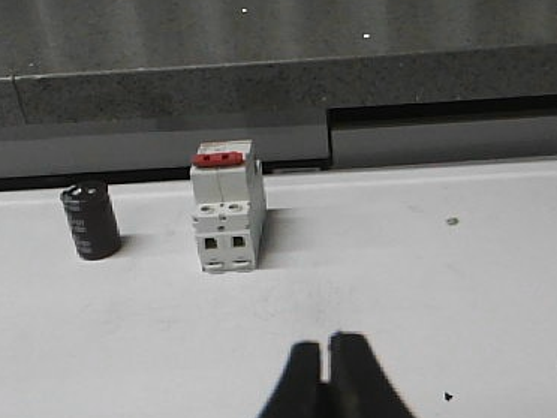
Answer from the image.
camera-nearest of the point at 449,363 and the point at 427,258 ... The point at 449,363.
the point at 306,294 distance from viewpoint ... 0.45 m.
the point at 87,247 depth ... 0.51 m.
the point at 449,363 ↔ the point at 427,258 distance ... 0.10 m.
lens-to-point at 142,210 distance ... 0.57 m.
